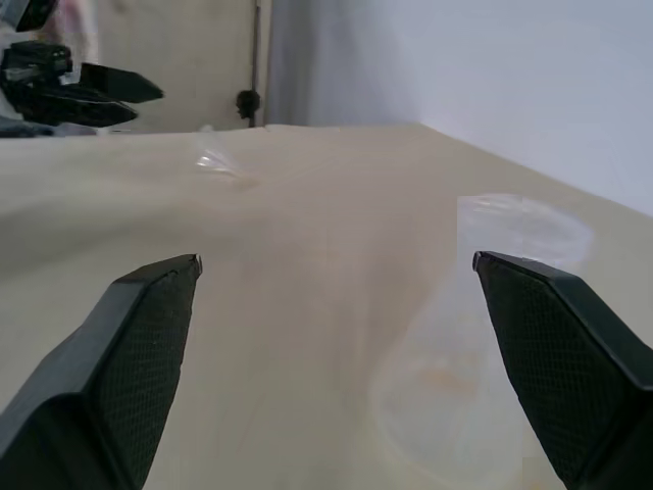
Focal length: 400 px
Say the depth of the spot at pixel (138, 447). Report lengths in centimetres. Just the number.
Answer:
6.6
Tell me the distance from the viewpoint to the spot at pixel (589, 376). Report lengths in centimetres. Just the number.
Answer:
6.2
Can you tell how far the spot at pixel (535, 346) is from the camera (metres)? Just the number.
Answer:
0.075
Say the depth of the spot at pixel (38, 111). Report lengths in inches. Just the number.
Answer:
11.9
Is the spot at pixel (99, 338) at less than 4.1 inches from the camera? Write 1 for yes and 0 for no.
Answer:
1
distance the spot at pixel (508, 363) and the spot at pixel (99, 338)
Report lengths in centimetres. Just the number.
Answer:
7.9
